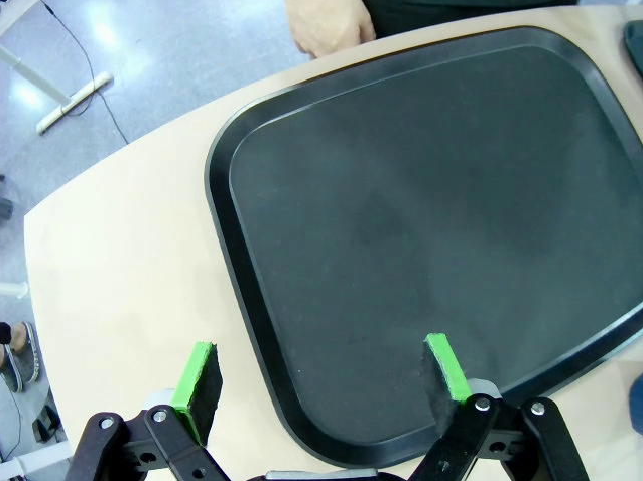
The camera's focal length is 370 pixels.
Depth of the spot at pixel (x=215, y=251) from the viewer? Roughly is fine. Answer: The depth is 0.25 metres.
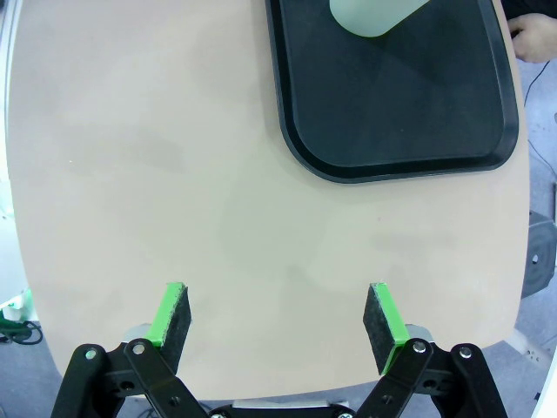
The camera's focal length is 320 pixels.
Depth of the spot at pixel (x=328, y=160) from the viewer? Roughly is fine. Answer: The depth is 0.28 metres.
